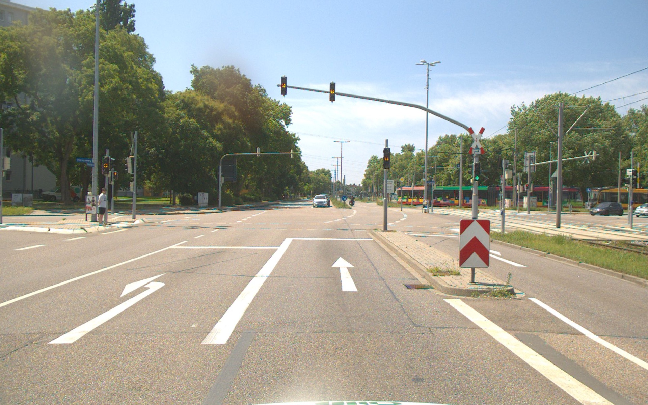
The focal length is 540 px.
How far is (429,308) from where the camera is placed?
7.54 metres

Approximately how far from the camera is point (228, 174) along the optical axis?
63.1 meters

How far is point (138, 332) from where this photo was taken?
19.9 ft

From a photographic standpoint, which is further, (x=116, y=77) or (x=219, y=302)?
(x=116, y=77)

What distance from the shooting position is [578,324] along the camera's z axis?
690 cm

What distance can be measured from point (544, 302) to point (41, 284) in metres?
8.13

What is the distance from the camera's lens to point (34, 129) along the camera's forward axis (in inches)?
2042

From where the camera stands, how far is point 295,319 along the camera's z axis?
22.2 feet

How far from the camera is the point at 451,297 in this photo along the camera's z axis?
27.4ft

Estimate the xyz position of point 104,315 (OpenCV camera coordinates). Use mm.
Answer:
(-2861, 1413, 6937)

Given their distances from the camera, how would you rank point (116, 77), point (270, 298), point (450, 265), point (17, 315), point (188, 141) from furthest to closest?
1. point (188, 141)
2. point (116, 77)
3. point (450, 265)
4. point (270, 298)
5. point (17, 315)

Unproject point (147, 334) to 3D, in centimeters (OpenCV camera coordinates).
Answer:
(-203, 144, 609)

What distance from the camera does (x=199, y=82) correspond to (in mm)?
65738

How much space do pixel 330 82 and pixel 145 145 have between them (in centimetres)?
4003

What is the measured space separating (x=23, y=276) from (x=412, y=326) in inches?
305

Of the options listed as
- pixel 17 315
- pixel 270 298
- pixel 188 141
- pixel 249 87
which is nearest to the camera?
pixel 17 315

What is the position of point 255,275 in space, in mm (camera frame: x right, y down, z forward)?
(-1396, 1372, 10288)

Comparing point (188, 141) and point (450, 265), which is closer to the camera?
point (450, 265)

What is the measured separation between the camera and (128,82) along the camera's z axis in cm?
5112

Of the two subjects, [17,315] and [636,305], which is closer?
[17,315]

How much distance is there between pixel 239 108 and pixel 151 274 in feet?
173

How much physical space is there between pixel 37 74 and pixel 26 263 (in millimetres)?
40951

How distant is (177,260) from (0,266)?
3.69 metres
